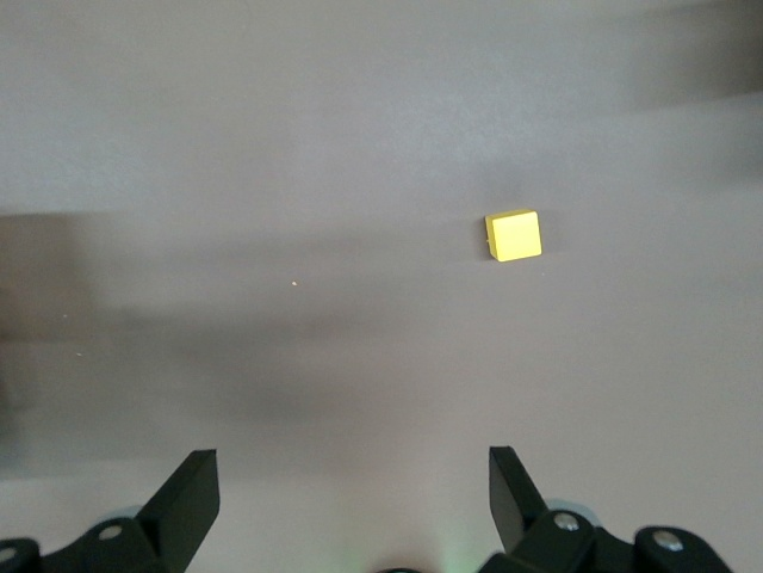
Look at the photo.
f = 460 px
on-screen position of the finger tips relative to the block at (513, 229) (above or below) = below
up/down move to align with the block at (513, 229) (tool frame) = up: 84 mm
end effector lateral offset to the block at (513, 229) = right: 155 mm
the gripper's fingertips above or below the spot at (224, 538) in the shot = above
